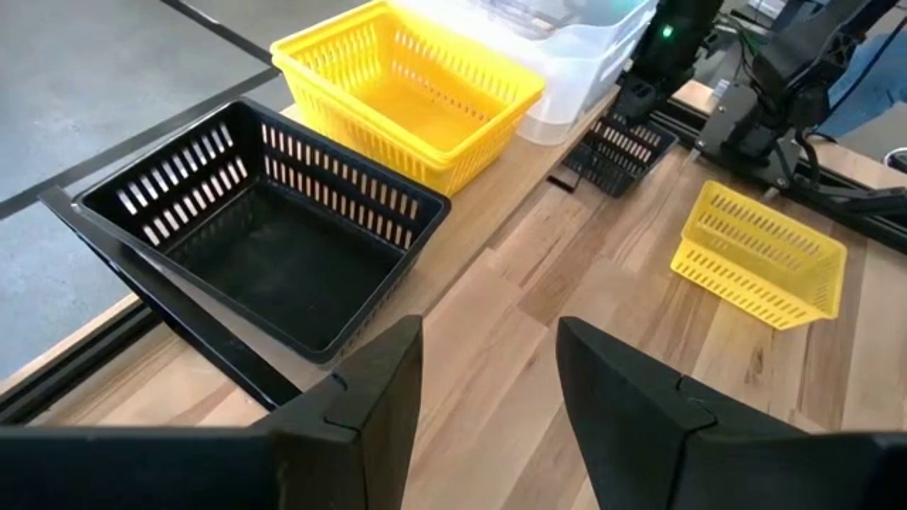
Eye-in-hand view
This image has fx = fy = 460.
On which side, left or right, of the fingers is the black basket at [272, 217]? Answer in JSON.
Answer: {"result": "left"}
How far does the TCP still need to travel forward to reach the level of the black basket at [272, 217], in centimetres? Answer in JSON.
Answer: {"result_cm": 19.4}
